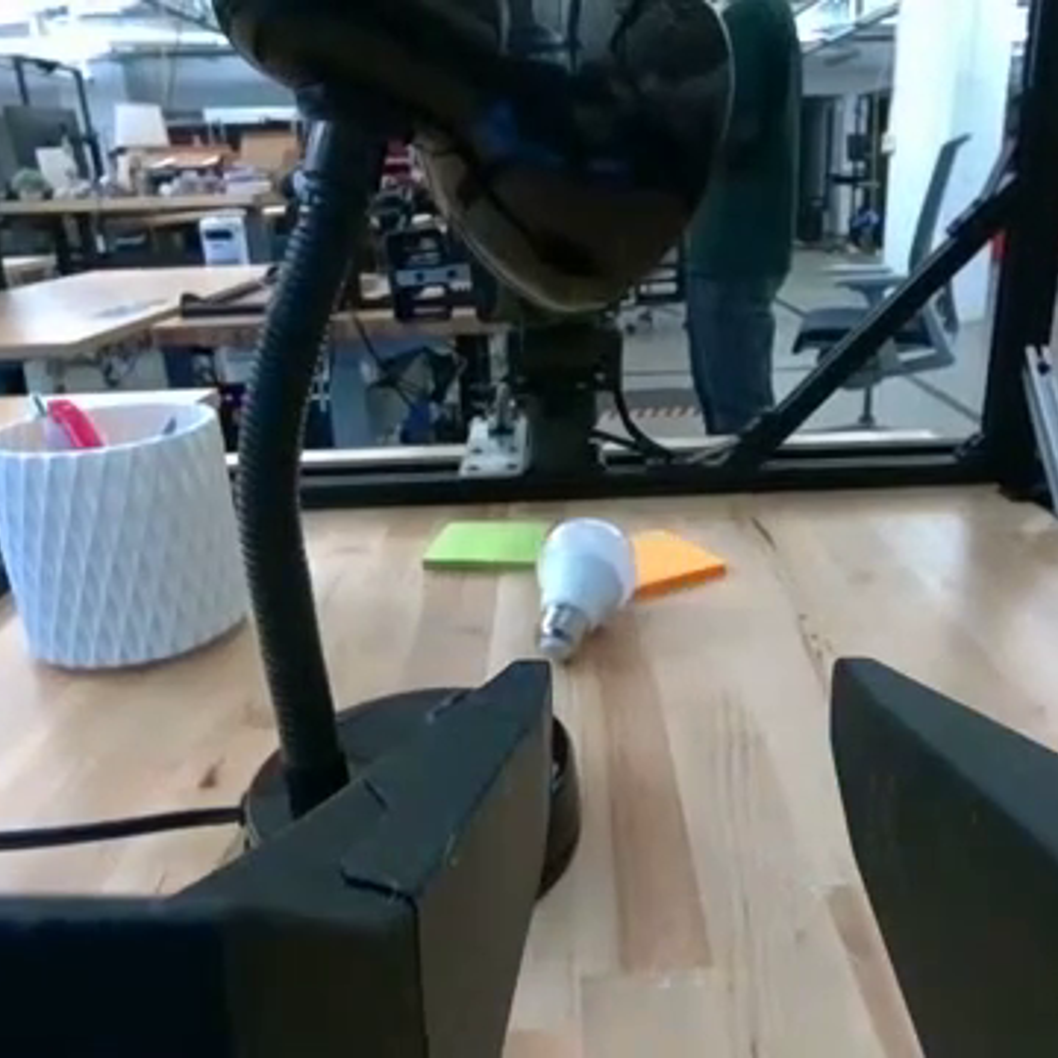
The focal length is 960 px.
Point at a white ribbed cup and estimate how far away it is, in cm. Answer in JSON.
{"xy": [113, 515], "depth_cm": 45.8}
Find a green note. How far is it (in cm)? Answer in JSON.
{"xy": [477, 545], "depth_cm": 64.2}
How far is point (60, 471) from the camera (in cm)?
44.5
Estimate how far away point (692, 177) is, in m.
0.34
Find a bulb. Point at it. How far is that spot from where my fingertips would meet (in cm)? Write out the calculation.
Where the fingertips would meet: at (705, 703), depth ≈ 11.0 cm
Bulb: at (589, 562), depth ≈ 51.9 cm
Forward = object depth - fingertip depth = 51.9 - 11.0 = 40.9 cm
Right of the fingertips ≈ -2.5 cm
Down from the fingertips ≈ -0.5 cm
Distance = √(forward² + right² + down²) = √(40.9² + (-2.5)² + (-0.5)²) = 41.0 cm
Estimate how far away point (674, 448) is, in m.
0.77
